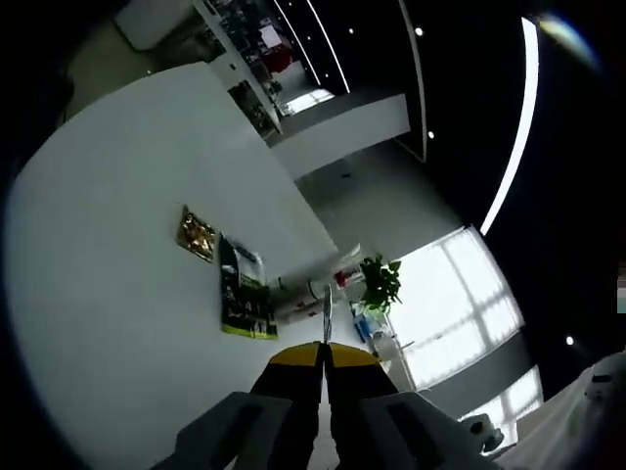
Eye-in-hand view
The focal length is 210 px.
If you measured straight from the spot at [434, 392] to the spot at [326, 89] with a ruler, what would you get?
6.92 m.
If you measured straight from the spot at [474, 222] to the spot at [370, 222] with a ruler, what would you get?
1.59 m.
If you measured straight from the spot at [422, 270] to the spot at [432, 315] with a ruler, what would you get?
0.60 m.
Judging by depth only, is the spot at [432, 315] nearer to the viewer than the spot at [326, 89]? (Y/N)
Y.
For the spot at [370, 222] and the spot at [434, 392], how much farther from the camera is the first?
1.17 m.
